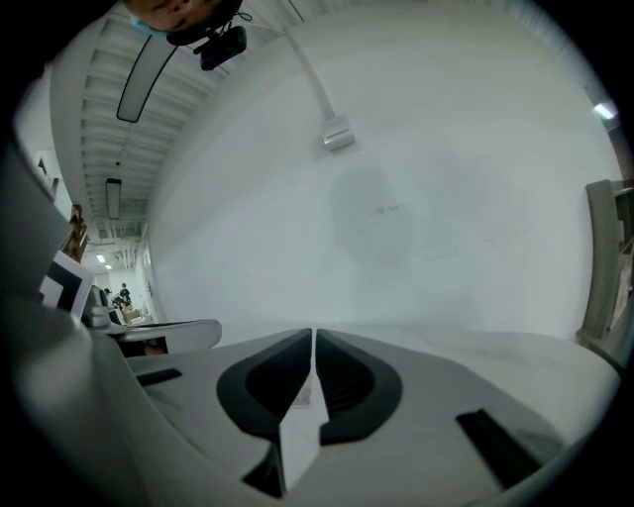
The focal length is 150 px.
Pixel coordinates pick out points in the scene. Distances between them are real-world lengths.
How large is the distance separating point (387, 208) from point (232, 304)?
2.464ft

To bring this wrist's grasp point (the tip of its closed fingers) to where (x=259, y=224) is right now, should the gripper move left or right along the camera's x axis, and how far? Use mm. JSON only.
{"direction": "left", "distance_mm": 208}

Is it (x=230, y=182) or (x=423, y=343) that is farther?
(x=230, y=182)

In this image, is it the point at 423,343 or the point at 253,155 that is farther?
the point at 253,155

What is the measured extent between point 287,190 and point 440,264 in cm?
49.8

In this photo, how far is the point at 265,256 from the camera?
53.4 cm

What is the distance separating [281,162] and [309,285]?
17.02 inches

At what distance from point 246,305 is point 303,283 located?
12.62 inches

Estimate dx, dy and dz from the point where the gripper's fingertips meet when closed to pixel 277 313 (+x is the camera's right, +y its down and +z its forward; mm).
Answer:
(-138, 178, 420)

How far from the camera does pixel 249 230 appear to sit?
1.819 feet

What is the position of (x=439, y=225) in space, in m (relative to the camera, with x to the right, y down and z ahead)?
(0.308, -0.068, 0.305)

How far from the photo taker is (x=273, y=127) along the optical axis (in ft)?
1.527

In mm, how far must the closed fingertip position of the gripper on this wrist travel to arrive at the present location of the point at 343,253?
326

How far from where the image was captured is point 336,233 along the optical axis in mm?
421

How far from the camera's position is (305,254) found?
1.530 feet

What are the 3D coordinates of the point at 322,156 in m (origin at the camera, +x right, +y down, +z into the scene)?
(0.019, -0.293, 0.408)

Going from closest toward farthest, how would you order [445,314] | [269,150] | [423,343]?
[423,343] < [445,314] < [269,150]

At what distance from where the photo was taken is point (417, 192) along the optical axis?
319 millimetres

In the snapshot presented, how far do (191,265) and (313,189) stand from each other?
36.66 inches

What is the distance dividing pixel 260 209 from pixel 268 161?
0.600ft

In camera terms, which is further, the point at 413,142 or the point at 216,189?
the point at 216,189

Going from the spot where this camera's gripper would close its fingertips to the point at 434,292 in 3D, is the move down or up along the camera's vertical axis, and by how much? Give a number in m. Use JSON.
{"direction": "down", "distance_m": 0.051}

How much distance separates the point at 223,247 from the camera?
0.633 meters

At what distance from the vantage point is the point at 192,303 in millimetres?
843

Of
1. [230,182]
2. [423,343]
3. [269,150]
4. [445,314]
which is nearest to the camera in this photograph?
[423,343]

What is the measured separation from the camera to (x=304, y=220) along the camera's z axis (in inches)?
17.92

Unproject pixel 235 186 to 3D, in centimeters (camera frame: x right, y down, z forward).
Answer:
(-35.4, -28.8, 57.0)
